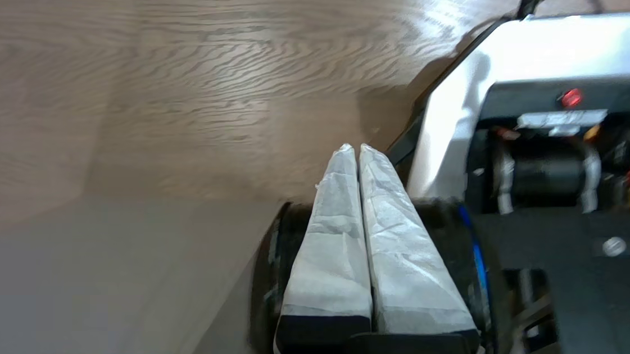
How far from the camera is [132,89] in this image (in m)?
0.905

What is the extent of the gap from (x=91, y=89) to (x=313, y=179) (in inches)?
23.51

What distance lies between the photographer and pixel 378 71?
0.829 metres

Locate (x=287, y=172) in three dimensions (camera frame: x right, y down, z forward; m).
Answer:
(-0.067, -0.011, 0.913)

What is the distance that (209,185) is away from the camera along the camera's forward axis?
0.942 m

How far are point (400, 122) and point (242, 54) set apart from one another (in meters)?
0.402

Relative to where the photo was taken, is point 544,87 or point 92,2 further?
point 92,2

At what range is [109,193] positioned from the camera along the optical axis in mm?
977

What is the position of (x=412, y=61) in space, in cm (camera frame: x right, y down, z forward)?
(22.0, -25.9, 81.6)

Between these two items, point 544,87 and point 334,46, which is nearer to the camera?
point 544,87

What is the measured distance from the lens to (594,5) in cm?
74.3

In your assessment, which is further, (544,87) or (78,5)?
(78,5)

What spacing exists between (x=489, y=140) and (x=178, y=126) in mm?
704

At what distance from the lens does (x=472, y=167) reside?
0.654 metres

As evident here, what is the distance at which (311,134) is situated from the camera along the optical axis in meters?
0.882

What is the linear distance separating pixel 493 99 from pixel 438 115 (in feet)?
0.299

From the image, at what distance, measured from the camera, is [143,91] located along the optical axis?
903mm

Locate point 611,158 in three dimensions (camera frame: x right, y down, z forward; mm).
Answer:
(533, -33, 636)

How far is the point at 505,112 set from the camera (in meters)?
0.595

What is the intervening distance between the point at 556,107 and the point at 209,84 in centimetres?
71.8

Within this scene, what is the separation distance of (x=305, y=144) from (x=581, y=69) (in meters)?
0.559
